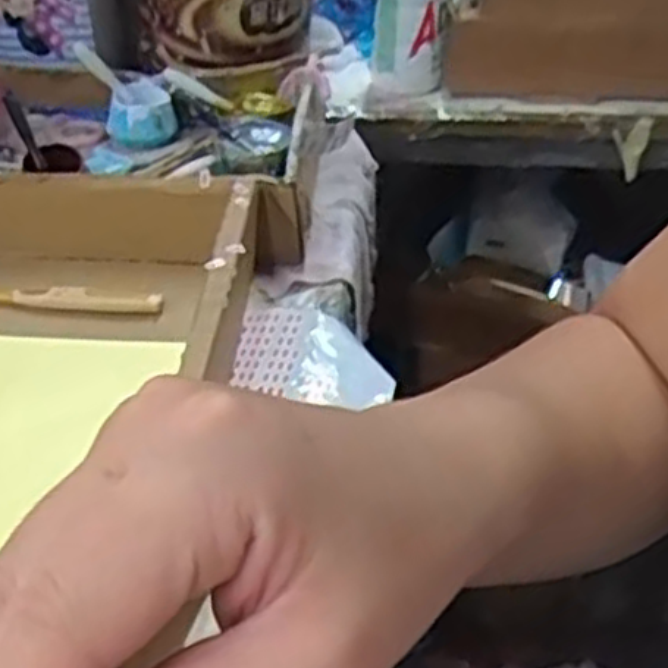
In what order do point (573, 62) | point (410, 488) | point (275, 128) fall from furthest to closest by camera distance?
point (573, 62), point (275, 128), point (410, 488)

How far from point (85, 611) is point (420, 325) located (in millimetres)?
808

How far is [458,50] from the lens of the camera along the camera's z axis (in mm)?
765

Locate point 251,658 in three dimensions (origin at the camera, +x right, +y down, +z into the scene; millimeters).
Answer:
(-14, 56, 164)

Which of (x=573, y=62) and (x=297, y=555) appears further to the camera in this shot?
(x=573, y=62)

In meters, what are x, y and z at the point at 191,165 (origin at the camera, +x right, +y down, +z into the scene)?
(-0.094, -0.106, 0.652)

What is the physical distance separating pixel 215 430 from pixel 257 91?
573 millimetres

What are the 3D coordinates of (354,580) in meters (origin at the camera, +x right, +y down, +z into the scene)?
(0.003, 0.043, 0.171)

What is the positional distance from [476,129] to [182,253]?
0.283 metres

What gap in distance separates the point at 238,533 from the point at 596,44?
2.123ft

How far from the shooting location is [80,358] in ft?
1.582

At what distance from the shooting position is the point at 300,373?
19.35 inches

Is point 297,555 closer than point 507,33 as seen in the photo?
Yes

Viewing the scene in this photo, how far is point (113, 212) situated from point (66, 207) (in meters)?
0.026

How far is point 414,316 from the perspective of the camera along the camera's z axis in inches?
37.05

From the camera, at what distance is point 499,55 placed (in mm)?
757

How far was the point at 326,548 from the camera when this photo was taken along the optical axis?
169 mm

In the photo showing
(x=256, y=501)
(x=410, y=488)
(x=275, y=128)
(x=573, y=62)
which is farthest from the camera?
(x=573, y=62)

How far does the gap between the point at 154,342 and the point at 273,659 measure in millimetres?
342

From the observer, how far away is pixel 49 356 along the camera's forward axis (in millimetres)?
484

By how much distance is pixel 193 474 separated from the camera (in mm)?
160

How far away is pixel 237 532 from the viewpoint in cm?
15.9

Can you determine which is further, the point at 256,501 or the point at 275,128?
the point at 275,128
